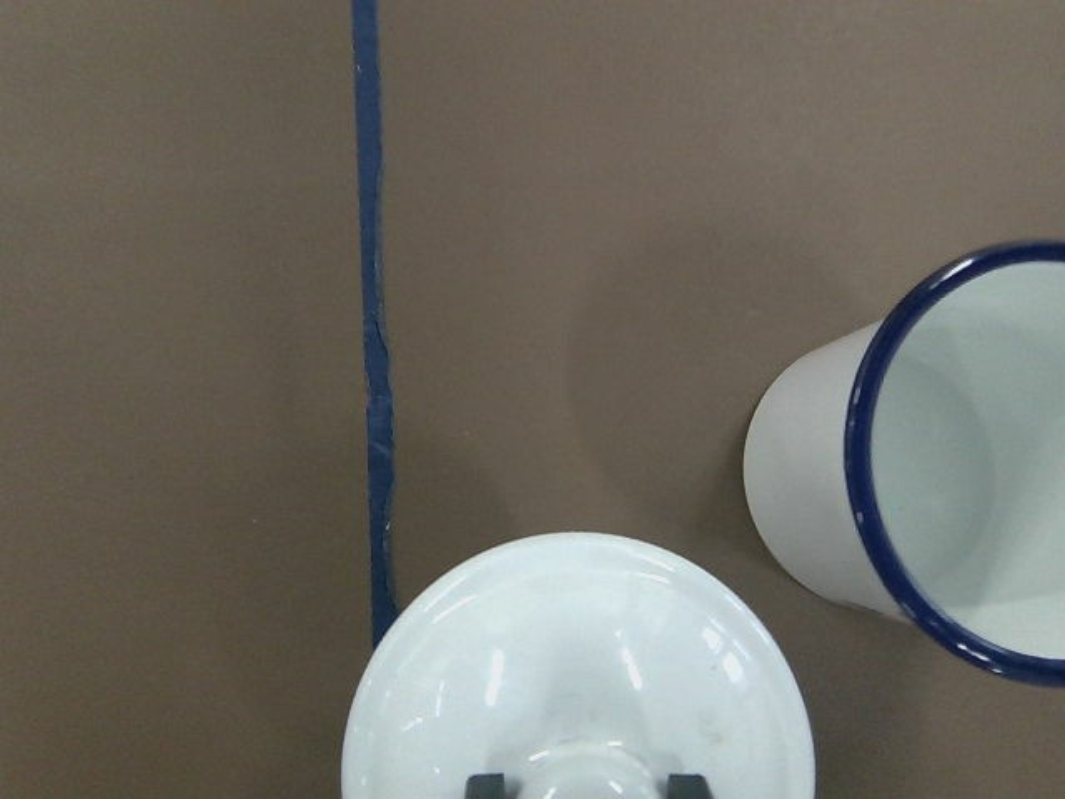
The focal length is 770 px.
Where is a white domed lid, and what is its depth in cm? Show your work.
Location: (568, 665)
Opposite edges: (368, 665), (787, 665)
Size in pixels = 787 − 368 = 419 px
Actual size ≈ 9.6 cm
Distance = focal length × actual size / size in pixels = 770 × 9.6 / 419 = 17.6 cm
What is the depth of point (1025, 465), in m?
0.27
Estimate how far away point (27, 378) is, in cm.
26.5
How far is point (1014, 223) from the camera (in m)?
0.30
